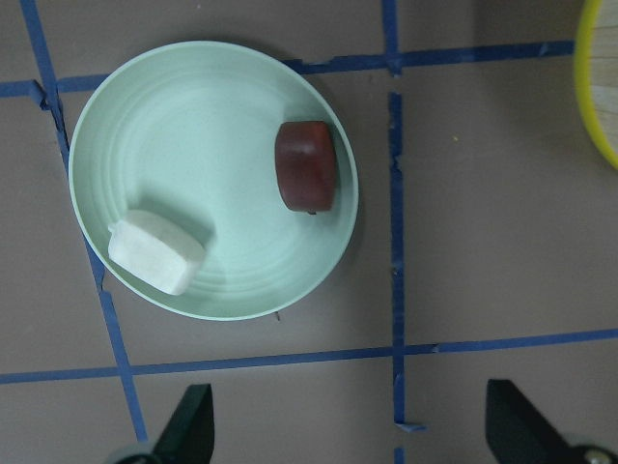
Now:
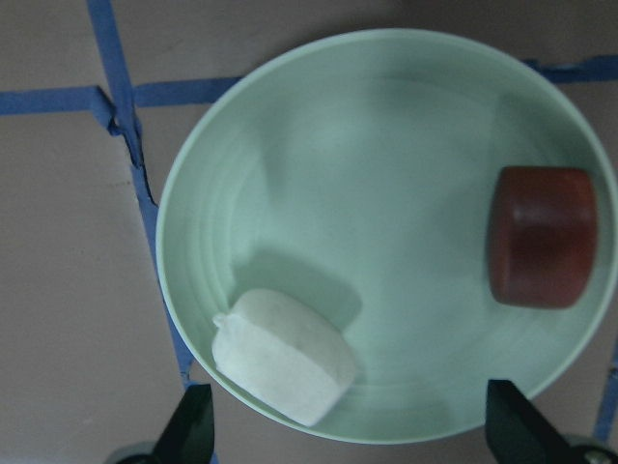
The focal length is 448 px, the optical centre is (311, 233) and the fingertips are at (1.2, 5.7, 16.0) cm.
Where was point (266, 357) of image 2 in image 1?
[139, 246]
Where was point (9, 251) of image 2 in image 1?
out of view
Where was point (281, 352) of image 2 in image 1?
[149, 242]
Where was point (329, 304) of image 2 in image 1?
[193, 223]
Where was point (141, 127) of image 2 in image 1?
[62, 105]
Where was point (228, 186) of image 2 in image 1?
[118, 142]
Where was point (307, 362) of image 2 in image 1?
[165, 247]
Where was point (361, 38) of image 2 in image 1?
[183, 46]
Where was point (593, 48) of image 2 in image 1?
[333, 51]
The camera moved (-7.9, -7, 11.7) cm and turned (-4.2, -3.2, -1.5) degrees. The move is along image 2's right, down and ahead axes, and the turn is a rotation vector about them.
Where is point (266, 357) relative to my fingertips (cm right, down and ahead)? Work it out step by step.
In image 1: (139, 246)
Lens distortion: small
Without the rotation = (139, 246) rotated by (4.2, 3.2, 1.5) degrees = (167, 209)
Parallax in y = 209 - 357 = -148 px
Pixels from centre = 209 - 233 = -24 px
Depth = (focal length × move down - pixels from centre × move ahead) / parallax = (448 × (-7) - (-24) × 11.7) / (-148) = (-3136 - (-280.8)) / (-148) = -2855.2 / (-148) = 19.3 cm
Right of the camera = (x - centre x) × depth / focal length = (266 - 311) × 19.3 / 448 = -1.9 cm
Down from the camera = (y - centre y) × depth / focal length = (357 - 233) × 19.3 / 448 = 5.3 cm
Offset = (right, down, depth) - fingertips = (-1.9, 5.3, 19.3) - (1.2, 5.7, 16.0) = (-3.1, -0.4, 3.3) cm
Between the fingers? no
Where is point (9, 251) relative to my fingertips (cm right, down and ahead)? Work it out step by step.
In image 1: out of view, so can't triangulate
Depth ≈ 22.5 cm
Right of the camera = (x - centre x) × depth / focal length = (9 - 311) × 22.5 / 448 = -15.2 cm
Down from the camera = (y - centre y) × depth / focal length = (251 - 233) × 22.5 / 448 = 0.9 cm
Offset = (right, down, depth) - fingertips = (-15.2, 0.9, 22.5) - (1.2, 5.7, 16.0) = (-16.4, -4.8, 6.5) cm
Between the fingers? no
